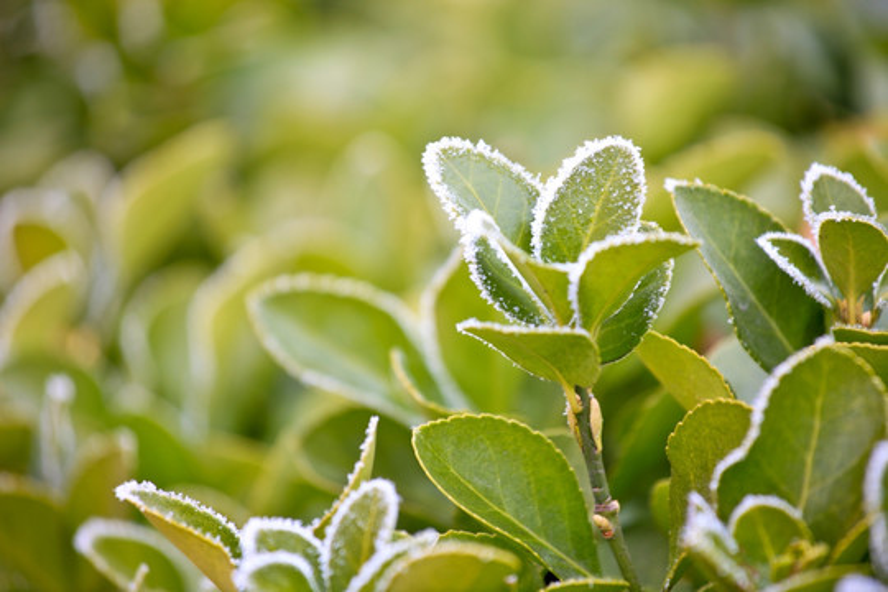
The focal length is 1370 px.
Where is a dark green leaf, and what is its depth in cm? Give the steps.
Location: (749, 272)
Opposite edges: (696, 185), (795, 351)
Size in pixels = √((795 - 696)² + (351 - 185)²) = 193 px
True size ≈ 4.3 cm
Distance from the camera = focal length × true size / size in pixels = 1370 × 4.3 / 193 = 30.5 cm
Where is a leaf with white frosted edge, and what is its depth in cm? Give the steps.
Location: (809, 439)
Opposite edges: (781, 497), (851, 354)
Size in pixels = √((851 - 781)² + (497 - 354)²) = 159 px
True size ≈ 3.1 cm
Distance from the camera = focal length × true size / size in pixels = 1370 × 3.1 / 159 = 26.7 cm
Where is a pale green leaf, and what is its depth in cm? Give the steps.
Location: (342, 339)
Opposite edges: (257, 290), (443, 402)
Size in pixels = √((443 - 257)² + (402 - 290)²) = 217 px
True size ≈ 6.0 cm
Distance from the camera = focal length × true size / size in pixels = 1370 × 6.0 / 217 = 37.9 cm
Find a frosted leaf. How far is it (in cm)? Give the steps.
Location: (589, 199)
Opposite edges: (536, 257), (637, 148)
Size in pixels = √((637 - 536)² + (257 - 148)²) = 149 px
True size ≈ 3.0 cm
Distance from the camera = focal length × true size / size in pixels = 1370 × 3.0 / 149 = 27.6 cm
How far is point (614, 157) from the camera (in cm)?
28.1
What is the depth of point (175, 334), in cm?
48.8
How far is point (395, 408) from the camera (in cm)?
36.2
